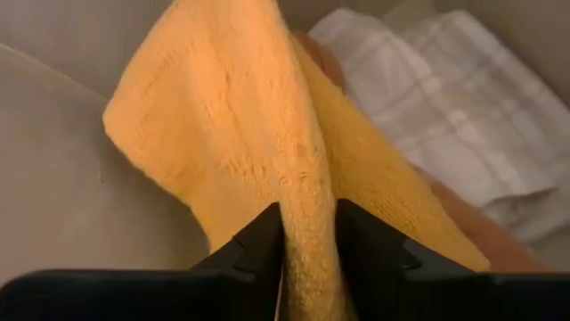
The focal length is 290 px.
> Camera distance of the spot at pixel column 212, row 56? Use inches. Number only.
5.3
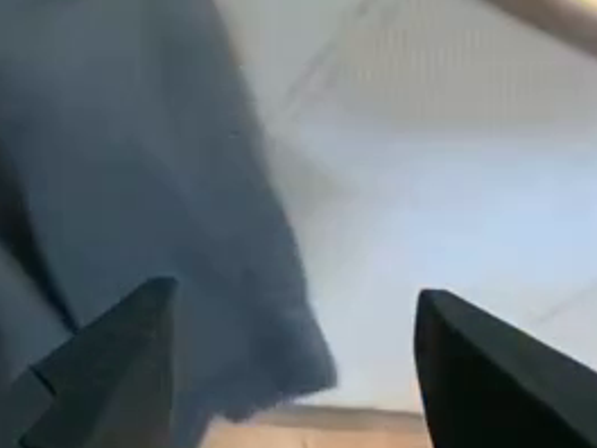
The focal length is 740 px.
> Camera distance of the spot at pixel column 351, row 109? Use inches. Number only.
6.1
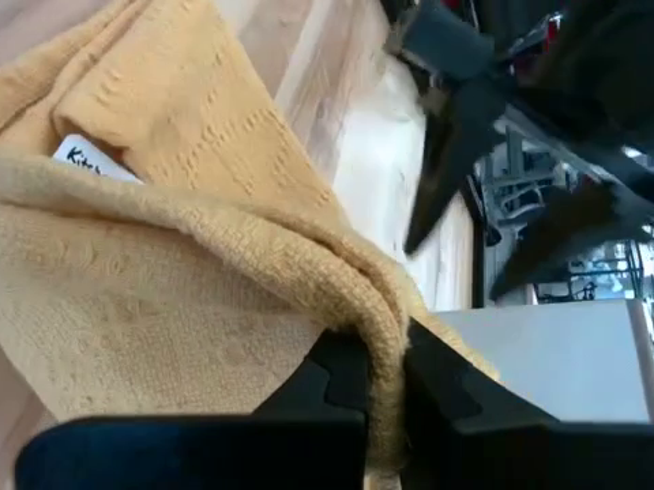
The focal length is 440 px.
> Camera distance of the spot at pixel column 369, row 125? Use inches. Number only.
18.1
